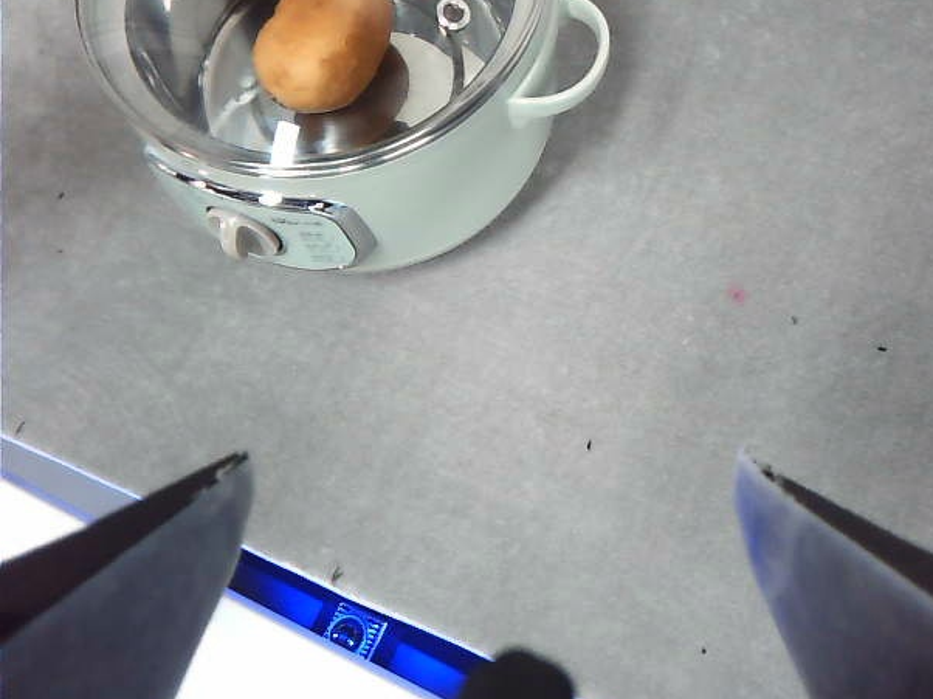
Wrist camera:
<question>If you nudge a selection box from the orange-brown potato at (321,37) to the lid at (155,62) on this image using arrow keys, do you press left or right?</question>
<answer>Left.</answer>
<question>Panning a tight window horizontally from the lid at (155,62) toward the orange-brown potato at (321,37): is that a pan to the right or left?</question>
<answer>Right.</answer>
